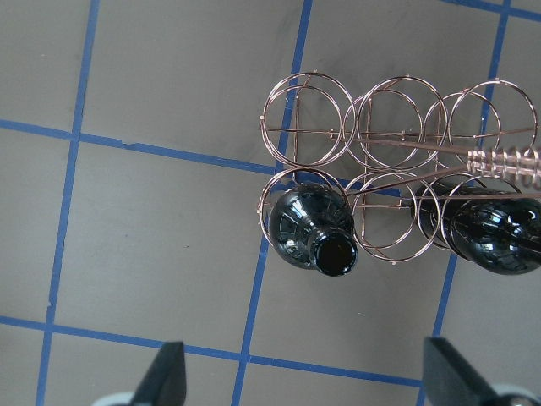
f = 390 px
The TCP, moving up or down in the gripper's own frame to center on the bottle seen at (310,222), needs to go 1.3 inches up.
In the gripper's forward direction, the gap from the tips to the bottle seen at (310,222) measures 5.4 inches.
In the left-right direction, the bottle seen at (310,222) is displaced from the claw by 0.6 inches to the right.
